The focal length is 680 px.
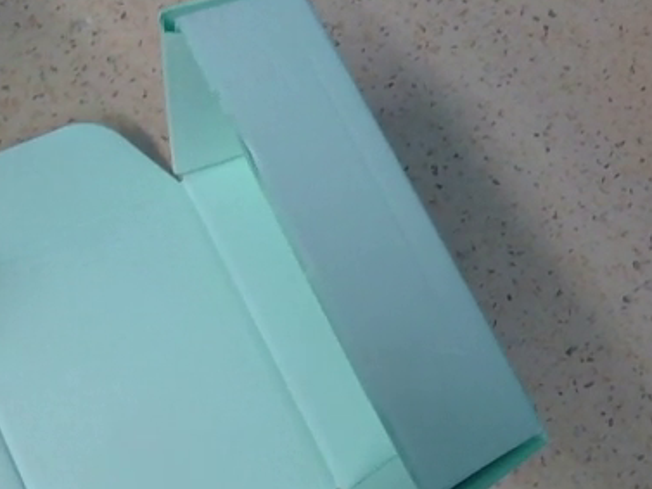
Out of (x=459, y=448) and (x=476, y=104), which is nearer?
(x=459, y=448)

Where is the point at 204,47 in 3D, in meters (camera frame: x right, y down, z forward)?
(-0.033, -0.054, 0.192)

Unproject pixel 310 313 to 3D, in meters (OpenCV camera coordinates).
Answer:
(-0.006, 0.028, 0.277)

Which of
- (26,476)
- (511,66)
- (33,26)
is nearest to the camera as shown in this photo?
(26,476)

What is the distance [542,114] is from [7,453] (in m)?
0.267

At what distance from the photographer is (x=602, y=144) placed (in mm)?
315

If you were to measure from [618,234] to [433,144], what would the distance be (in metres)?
0.094

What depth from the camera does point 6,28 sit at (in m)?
0.300

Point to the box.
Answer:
[322, 256]

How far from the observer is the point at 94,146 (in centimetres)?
28.7

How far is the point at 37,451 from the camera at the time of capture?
0.820 feet

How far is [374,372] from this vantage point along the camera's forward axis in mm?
172

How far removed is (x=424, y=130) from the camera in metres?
0.307

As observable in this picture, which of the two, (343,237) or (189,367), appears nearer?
(343,237)

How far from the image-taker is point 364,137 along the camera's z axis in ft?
0.633

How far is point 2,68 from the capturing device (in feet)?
0.964

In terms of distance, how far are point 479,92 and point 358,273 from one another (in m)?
0.169

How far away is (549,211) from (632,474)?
0.389 ft
